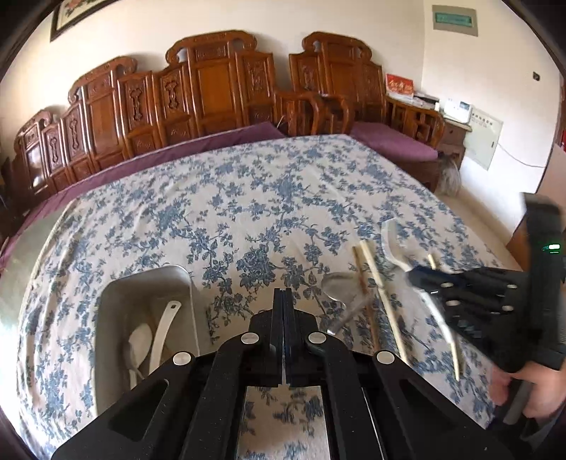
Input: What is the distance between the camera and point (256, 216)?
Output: 35.5cm
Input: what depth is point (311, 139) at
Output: 62.6cm
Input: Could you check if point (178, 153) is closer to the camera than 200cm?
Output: Yes
